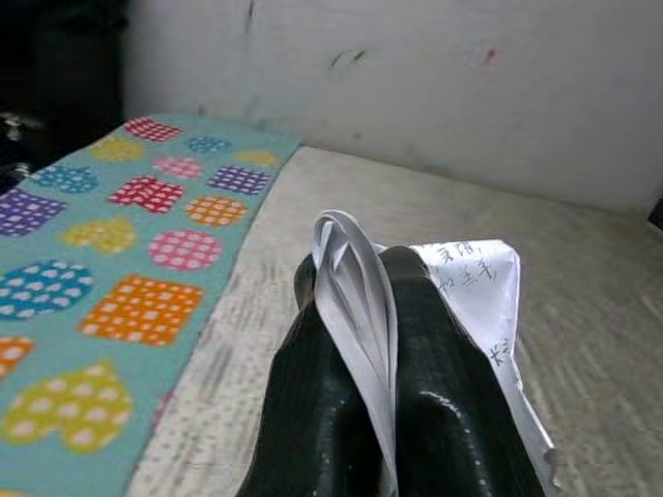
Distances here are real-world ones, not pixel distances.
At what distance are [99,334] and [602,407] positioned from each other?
0.723 m

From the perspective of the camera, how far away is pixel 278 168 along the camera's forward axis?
1.118 metres

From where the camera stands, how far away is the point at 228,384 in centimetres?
53.5

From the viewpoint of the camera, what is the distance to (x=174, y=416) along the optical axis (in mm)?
485

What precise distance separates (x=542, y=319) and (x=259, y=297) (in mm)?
524

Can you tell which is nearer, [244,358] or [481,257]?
[481,257]

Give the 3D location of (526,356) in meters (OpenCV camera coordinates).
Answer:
(0.323, 0.180, 0.688)

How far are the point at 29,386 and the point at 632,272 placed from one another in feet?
3.978

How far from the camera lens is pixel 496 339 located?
10.8 centimetres

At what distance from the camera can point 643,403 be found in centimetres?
64.9

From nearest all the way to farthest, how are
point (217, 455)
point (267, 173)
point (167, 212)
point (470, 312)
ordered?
1. point (470, 312)
2. point (217, 455)
3. point (167, 212)
4. point (267, 173)

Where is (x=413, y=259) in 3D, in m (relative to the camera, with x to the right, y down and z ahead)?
(0.018, 0.003, 0.091)

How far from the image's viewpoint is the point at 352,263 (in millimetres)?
75

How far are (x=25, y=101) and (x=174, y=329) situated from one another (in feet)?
2.648

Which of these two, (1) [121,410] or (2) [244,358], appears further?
(2) [244,358]

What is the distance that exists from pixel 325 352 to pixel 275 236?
79.6cm

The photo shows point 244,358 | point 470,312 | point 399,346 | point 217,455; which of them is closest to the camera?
point 399,346

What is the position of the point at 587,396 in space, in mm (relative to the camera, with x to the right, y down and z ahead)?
(393, 227, 638)

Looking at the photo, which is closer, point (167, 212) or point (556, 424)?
point (556, 424)

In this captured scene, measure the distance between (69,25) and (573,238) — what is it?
134.1cm

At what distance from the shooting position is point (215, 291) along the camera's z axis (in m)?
0.678

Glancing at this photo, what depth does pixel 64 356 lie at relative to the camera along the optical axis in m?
0.523

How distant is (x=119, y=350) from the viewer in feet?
1.792
